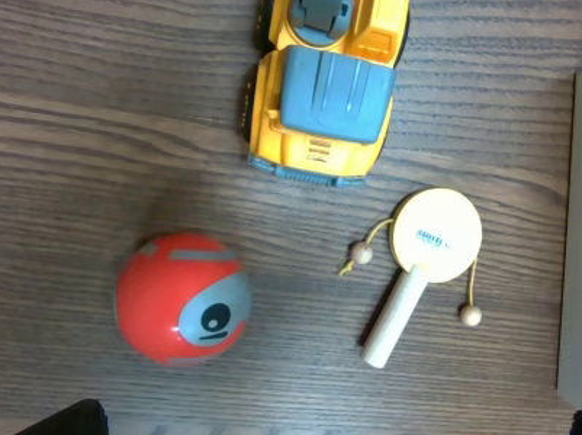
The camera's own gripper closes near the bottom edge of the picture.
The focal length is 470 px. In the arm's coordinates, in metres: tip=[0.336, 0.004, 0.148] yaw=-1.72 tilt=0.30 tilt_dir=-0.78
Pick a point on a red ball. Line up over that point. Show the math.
Red ball: at (182, 290)
Spot straight below the gripper: (284, 259)
Gap right in the picture ≈ -0.044 m
Gap up in the picture ≈ 0.001 m
Picture right, in the arm's axes = (cos(yaw), sin(yaw)) = (cos(-1.72), sin(-1.72)) = (-0.149, -0.989)
Picture up, in the arm's axes = (-sin(yaw), cos(yaw)) = (0.989, -0.149)
Move = gap right · picture right + gap up · picture up = -0.044 · (-0.149, -0.989) + 0.001 · (0.989, -0.149) = (0.008, 0.043) m
Goal = tip + move = (0.336, 0.004) + (0.008, 0.043) = (0.344, 0.047) m
Distance to move = √(0.008² + 0.043²) = 0.044 m
Lined up already (within 0.02 m)? 0.044 ≥ 0.02, so no
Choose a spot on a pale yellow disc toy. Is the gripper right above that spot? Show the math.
Pale yellow disc toy: at (436, 232)
Spot straight below the gripper: (284, 259)
Gap right in the picture ≈ 0.079 m
Gap up in the picture ≈ 0.015 m
Picture right, in the arm's axes = (cos(yaw), sin(yaw)) = (cos(-1.72), sin(-1.72)) = (-0.149, -0.989)
Picture up, in the arm's axes = (-sin(yaw), cos(yaw)) = (0.989, -0.149)
Move = gap right · picture right + gap up · picture up = 0.079 · (-0.149, -0.989) + 0.015 · (0.989, -0.149) = (0.003, -0.080) m
Goal = tip + move = (0.336, 0.004) + (0.003, -0.080) = (0.339, -0.076) m
Distance to move = √(0.003² + (-0.080)²) = 0.080 m
Lined up (within 0.02 m)? 0.080 ≥ 0.02, so no
